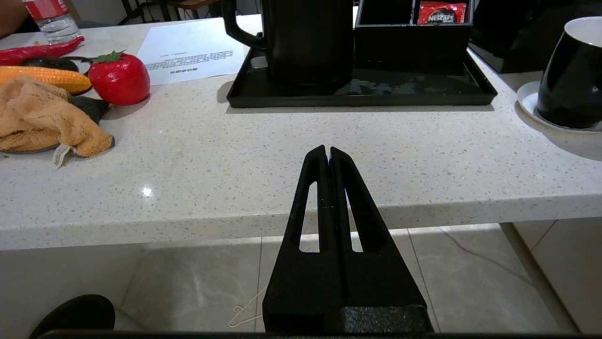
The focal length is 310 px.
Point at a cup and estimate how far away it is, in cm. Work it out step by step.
Location: (569, 102)
Opposite edges: (569, 21), (569, 127)
Apparent span = 127 - 21 = 106 px
True span ≈ 11.4 cm
Depth = focal length * true span / apparent span = 310 * 11.4 / 106 = 33.3 cm
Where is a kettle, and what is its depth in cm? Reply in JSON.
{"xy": [306, 41], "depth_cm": 40.9}
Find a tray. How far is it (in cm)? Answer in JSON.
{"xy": [381, 86], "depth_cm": 44.1}
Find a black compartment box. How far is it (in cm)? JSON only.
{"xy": [402, 43], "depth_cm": 45.6}
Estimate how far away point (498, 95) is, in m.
0.41
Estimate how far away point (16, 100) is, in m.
0.36
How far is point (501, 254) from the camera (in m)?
1.12
